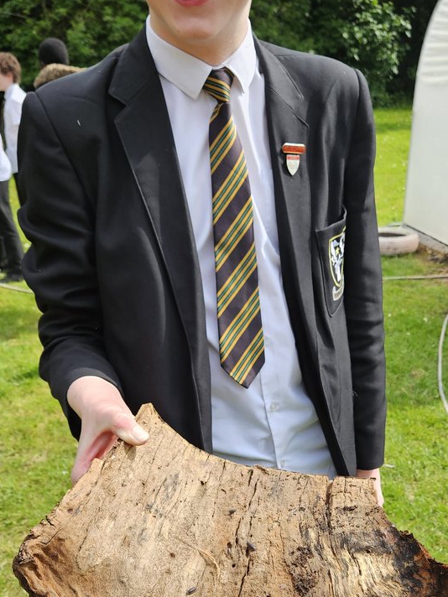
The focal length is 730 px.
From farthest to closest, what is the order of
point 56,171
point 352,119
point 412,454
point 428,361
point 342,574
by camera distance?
point 428,361
point 412,454
point 352,119
point 56,171
point 342,574

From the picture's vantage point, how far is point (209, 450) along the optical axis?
1.62 meters

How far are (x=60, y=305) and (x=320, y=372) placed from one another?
616 millimetres

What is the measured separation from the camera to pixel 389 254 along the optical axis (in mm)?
9153

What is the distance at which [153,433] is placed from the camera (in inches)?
58.8

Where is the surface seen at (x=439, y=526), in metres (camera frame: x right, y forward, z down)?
(1.21, 3.97, 1.28)

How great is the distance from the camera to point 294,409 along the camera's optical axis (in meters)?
1.77

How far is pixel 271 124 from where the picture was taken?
5.60 feet

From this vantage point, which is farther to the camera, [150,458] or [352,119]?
[352,119]

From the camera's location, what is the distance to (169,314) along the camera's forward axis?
1583 millimetres

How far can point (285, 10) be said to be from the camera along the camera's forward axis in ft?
67.5

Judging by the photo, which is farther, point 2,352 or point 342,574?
point 2,352

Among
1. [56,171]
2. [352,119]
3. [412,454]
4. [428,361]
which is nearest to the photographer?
[56,171]

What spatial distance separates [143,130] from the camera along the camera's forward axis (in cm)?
159

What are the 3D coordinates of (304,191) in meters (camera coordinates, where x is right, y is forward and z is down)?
(0.19, 1.72, -0.24)

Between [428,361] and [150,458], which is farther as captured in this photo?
[428,361]

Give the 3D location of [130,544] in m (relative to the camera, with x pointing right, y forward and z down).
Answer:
(-0.17, 1.28, 0.44)

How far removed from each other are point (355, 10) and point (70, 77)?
21.8 m

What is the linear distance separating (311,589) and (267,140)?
1016mm

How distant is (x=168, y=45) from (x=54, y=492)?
11.6 ft

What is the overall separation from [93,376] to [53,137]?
505 mm

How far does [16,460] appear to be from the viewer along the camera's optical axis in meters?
4.94

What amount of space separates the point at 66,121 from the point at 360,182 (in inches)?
29.1
